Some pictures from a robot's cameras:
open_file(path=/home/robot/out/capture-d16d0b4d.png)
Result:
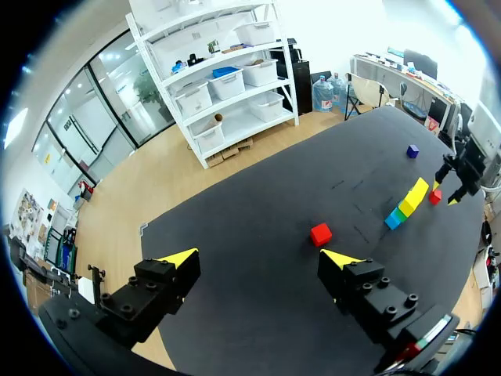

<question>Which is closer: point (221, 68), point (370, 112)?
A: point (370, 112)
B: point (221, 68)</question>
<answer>A: point (370, 112)</answer>
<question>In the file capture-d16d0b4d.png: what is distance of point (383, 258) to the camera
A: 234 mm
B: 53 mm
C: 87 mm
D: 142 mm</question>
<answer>A: 234 mm</answer>
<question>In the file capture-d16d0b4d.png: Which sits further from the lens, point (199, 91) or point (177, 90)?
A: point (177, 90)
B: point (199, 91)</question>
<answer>A: point (177, 90)</answer>
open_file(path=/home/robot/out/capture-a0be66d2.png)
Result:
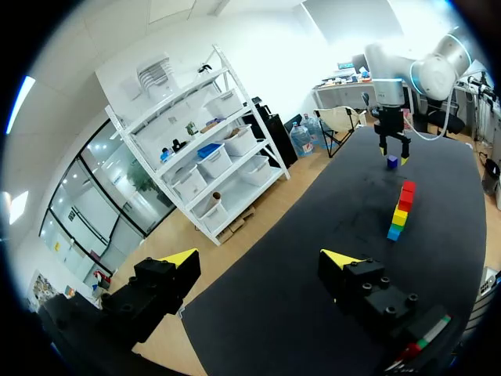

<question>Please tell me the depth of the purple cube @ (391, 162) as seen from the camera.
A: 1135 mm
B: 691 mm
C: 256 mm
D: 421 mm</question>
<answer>D: 421 mm</answer>
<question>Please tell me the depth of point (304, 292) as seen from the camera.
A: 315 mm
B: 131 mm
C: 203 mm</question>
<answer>A: 315 mm</answer>
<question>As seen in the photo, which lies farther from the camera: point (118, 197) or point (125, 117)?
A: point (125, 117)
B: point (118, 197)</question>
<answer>B: point (118, 197)</answer>
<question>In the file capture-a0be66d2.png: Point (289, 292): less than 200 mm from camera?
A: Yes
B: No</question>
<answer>B: No</answer>
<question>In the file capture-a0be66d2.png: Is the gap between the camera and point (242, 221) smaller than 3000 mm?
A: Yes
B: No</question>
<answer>A: Yes</answer>
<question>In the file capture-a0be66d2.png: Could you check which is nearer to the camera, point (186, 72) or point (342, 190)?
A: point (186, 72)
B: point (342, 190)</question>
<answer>B: point (342, 190)</answer>
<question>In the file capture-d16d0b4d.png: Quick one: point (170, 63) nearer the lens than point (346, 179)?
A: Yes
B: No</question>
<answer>B: No</answer>
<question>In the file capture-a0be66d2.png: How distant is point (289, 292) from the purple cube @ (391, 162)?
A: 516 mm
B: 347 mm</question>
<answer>A: 516 mm</answer>
